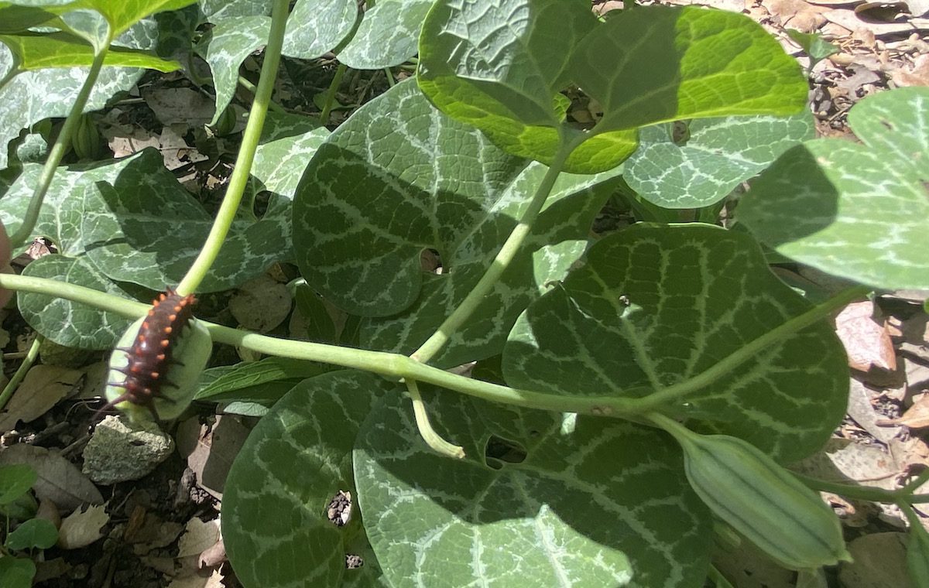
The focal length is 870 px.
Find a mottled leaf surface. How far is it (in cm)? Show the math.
Location: (684, 336)
Edge pixels: (539, 299), (846, 380)
Size in pixels = sqrt((846 - 539)^2 + (380 - 299)^2) = 318 px
True size: about 6.7 cm
Distance from the camera = focal length * true size / size in pixels = 870 * 6.7 / 318 = 18.3 cm
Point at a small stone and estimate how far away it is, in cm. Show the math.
Location: (125, 450)
Edge pixels: (83, 461), (173, 439)
Size in pixels = sqrt((173 - 83)^2 + (461 - 439)^2) = 93 px
True size: about 2.5 cm
Distance from the camera = focal length * true size / size in pixels = 870 * 2.5 / 93 = 23.4 cm
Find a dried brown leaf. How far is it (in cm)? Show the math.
Location: (865, 338)
Edge pixels: (847, 305), (888, 370)
Size in pixels = sqrt((888 - 847)^2 + (370 - 305)^2) = 77 px
True size: about 2.3 cm
Distance from the camera = focal length * true size / size in pixels = 870 * 2.3 / 77 = 26.0 cm
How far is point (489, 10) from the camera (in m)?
0.161
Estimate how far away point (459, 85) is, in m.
0.166
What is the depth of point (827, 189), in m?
0.149
